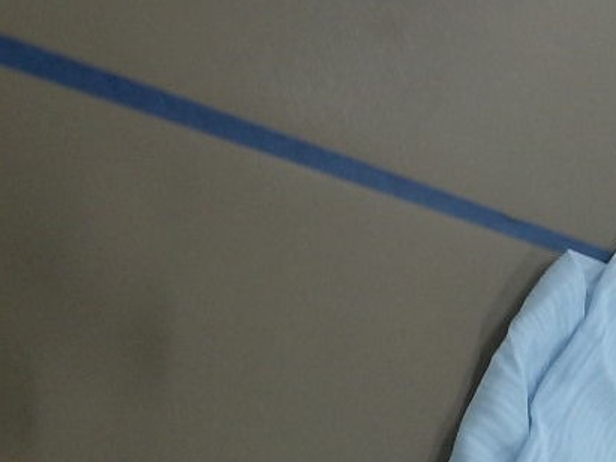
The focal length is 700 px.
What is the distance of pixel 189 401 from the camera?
0.223 metres

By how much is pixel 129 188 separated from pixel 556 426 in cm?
20.0

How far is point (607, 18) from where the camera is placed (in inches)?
13.69

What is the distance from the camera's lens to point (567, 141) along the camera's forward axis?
0.319 metres

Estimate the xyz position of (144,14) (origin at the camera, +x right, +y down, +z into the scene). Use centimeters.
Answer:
(-5.1, -6.8, 22.9)

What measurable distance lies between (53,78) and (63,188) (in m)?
0.032

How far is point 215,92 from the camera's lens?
0.777ft

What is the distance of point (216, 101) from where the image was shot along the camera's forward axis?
0.237 meters

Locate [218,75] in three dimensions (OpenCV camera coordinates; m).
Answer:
(-0.030, -0.052, 0.238)

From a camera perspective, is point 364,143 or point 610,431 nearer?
point 364,143

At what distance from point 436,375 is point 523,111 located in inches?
4.92

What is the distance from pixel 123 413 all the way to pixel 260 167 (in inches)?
3.55

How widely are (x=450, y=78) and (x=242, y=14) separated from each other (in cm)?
9.2

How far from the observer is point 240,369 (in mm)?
233

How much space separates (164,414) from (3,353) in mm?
50

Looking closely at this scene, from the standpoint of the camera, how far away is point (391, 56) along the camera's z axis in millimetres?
274

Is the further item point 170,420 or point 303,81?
point 303,81

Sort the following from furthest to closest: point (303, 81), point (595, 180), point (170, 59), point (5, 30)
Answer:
point (595, 180)
point (303, 81)
point (170, 59)
point (5, 30)

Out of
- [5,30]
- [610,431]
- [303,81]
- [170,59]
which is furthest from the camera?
[610,431]

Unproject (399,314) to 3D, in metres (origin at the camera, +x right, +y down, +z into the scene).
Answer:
(0.035, 0.032, 0.265)

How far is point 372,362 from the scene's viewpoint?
257 millimetres

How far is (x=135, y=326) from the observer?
0.218m

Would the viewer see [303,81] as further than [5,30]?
Yes
